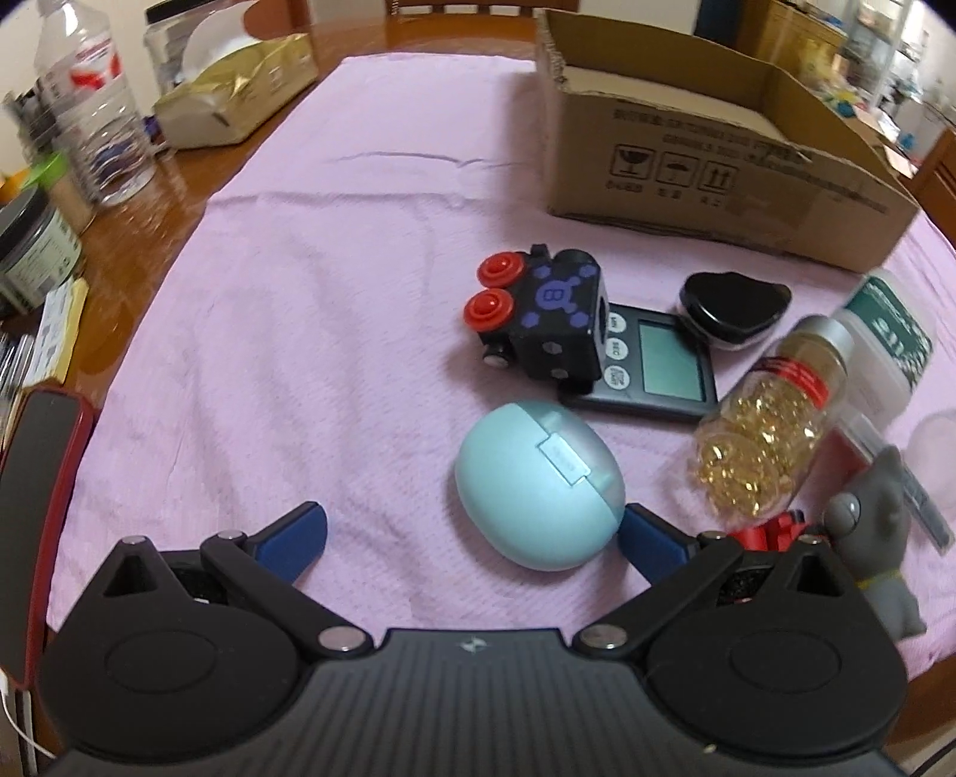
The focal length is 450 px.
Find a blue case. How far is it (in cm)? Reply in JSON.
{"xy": [538, 486], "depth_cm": 12.8}
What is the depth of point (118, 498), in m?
0.146
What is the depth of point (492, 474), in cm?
13.3
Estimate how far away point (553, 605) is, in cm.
13.4
